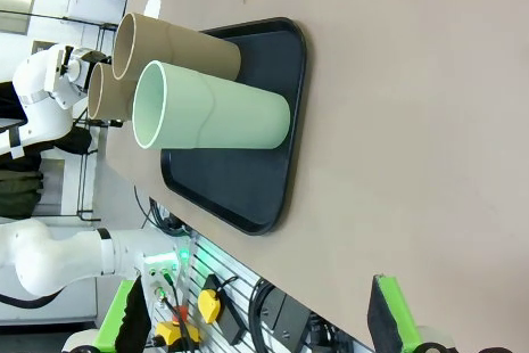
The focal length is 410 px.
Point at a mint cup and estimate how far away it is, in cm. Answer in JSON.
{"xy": [186, 108], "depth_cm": 37.7}
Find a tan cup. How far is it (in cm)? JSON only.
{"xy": [146, 39], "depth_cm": 45.9}
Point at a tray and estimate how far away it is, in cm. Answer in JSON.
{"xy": [239, 185], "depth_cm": 54.5}
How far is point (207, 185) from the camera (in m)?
0.613
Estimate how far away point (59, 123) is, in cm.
82.2
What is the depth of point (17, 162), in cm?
362.4
